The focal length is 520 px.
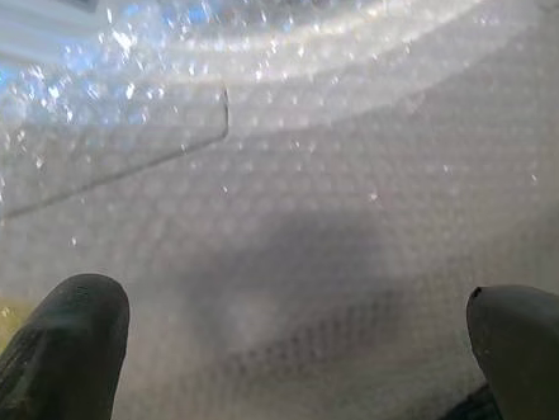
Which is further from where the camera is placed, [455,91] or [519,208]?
[519,208]

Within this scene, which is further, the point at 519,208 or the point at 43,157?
the point at 519,208

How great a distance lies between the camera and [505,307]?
0.09 metres

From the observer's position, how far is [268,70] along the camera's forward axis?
0.663 feet

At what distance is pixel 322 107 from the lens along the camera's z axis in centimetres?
20.6

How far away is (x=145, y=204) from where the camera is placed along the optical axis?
0.632 feet

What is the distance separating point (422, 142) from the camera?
0.724 feet

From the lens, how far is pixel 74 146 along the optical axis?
0.18 metres

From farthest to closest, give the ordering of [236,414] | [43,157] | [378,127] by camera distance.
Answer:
[236,414], [378,127], [43,157]

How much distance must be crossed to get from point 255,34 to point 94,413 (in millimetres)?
164

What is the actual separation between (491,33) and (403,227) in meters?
0.09

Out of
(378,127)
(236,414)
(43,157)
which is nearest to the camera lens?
(43,157)

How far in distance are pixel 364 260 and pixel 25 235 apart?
143mm

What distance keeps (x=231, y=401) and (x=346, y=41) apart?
6.84 inches

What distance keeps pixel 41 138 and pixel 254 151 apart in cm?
7.7

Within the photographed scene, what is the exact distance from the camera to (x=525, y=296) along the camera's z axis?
89 millimetres

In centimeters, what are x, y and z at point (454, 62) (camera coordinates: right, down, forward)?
(7.1, -6.0, 21.6)

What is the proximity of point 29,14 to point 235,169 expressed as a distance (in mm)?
91

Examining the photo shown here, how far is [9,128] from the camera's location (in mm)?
171

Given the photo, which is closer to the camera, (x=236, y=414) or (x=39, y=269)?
(x=39, y=269)

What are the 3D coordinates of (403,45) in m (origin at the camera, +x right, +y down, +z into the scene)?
(0.050, -0.066, 0.212)

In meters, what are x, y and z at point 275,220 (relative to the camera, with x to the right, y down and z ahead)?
(-0.002, 0.004, 0.213)

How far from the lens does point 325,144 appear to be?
0.21 m
